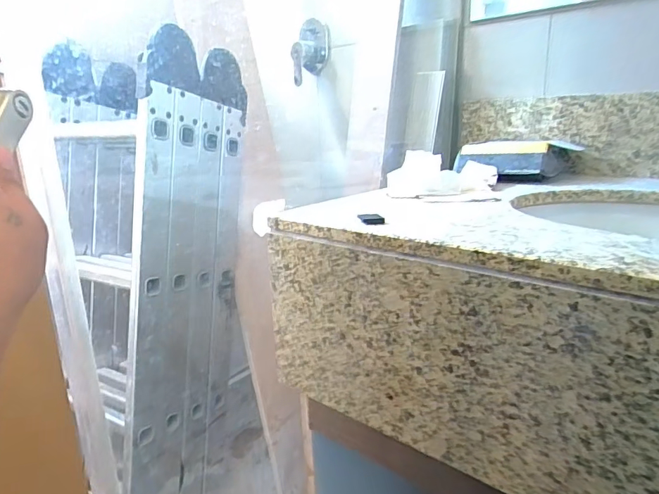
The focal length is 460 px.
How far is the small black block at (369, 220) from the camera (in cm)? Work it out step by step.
Opposite edges: (358, 218), (384, 218)
Physical span ≈ 3.1 cm
Span in pixels = 384 - 358 = 26 px
Distance from the camera = focal length × physical span / span in pixels = 460 × 3.1 / 26 = 54.8 cm
